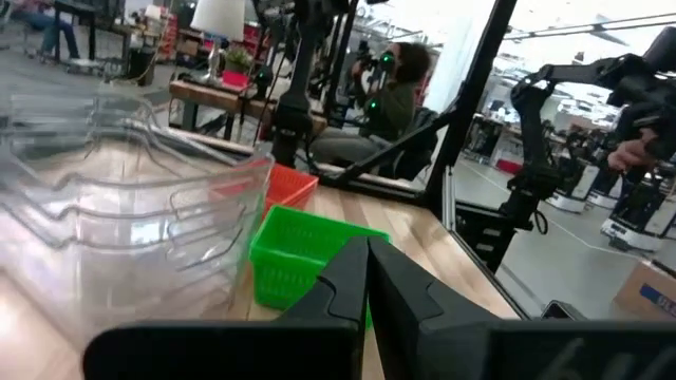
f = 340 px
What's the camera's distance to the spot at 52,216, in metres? ~0.236 metres.
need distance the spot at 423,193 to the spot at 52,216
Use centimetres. ~72.4 centimetres.
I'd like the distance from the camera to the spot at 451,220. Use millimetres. ~759 millimetres.
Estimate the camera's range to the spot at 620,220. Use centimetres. ~379.6 centimetres.
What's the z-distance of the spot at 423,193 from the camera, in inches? ~33.0 inches.
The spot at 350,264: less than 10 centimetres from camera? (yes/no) Yes.
